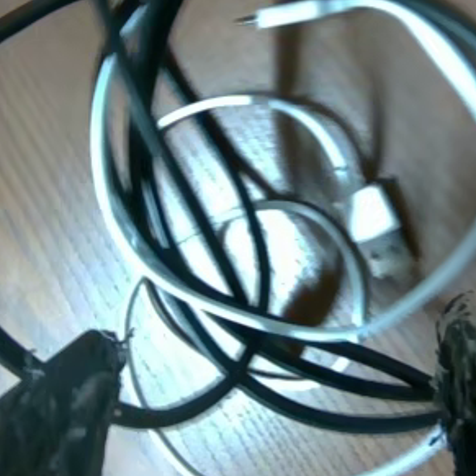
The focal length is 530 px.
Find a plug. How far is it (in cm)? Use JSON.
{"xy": [372, 216], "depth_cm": 15.7}
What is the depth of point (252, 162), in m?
0.18
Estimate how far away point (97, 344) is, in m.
0.10
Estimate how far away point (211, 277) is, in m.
0.19
